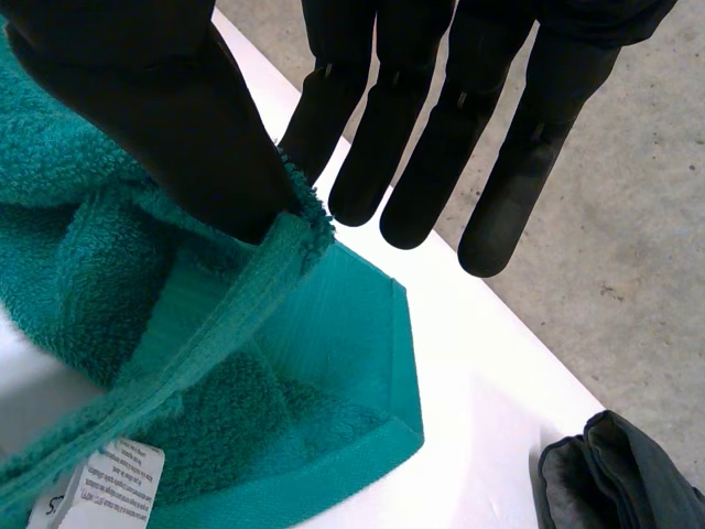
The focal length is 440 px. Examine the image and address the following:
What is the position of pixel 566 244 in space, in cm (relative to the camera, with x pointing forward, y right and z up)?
(54.4, 27.4, 2.1)

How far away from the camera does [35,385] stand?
0.466 feet

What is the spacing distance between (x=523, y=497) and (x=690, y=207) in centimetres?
39.7

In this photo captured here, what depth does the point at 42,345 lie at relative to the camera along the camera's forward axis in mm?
150

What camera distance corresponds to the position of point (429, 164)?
0.430 ft

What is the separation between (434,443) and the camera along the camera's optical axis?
0.856 feet

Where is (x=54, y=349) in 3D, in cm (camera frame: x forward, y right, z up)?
(15.0, -10.3, -3.1)

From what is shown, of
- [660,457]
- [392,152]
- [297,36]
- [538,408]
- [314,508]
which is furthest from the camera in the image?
[297,36]

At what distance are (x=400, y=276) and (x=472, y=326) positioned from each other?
0.10 m

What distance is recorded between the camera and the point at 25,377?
0.14 metres

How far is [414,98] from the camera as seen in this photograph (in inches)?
5.25

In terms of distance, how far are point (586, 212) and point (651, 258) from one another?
3.55 inches

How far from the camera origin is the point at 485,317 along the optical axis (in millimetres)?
484

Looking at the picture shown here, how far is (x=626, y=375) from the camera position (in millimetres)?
548

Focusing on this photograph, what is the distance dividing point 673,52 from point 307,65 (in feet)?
1.43

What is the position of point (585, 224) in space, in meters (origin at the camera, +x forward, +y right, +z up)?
(0.530, 0.291, 0.045)

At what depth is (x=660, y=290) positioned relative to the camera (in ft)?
1.68

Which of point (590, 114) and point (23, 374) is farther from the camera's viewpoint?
point (590, 114)

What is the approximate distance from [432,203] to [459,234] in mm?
483

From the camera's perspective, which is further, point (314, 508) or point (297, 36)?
point (297, 36)

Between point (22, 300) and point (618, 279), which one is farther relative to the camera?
point (618, 279)

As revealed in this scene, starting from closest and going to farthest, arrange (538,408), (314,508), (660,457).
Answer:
1. (314,508)
2. (660,457)
3. (538,408)

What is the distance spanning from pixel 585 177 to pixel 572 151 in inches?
1.40
